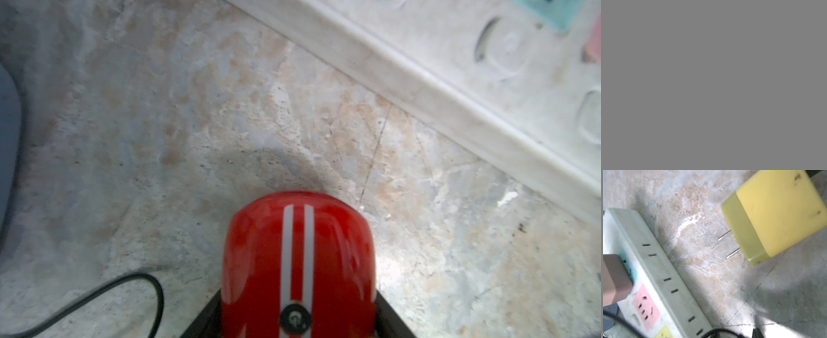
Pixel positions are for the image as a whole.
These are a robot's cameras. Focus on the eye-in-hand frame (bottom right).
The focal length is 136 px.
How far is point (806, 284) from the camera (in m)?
0.09
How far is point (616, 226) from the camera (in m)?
0.13
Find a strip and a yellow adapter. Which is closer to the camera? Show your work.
Strip: pixel (663, 275), depth ≈ 12.9 cm
Yellow adapter: pixel (775, 206), depth ≈ 6.6 cm
Compare the depths: 6.6 < 12.9
Closer: yellow adapter
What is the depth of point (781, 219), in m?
0.07
